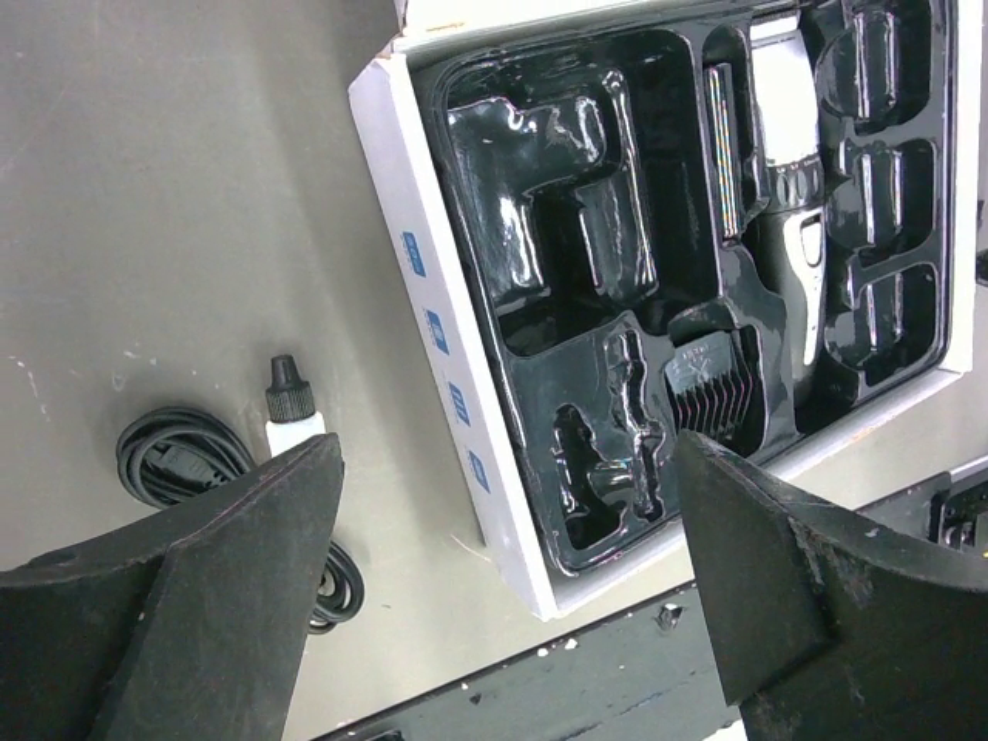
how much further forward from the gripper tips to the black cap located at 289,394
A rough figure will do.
5 centimeters
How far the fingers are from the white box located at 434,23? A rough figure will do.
12 centimeters
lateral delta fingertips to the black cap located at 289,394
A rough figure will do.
Left by 8 centimeters
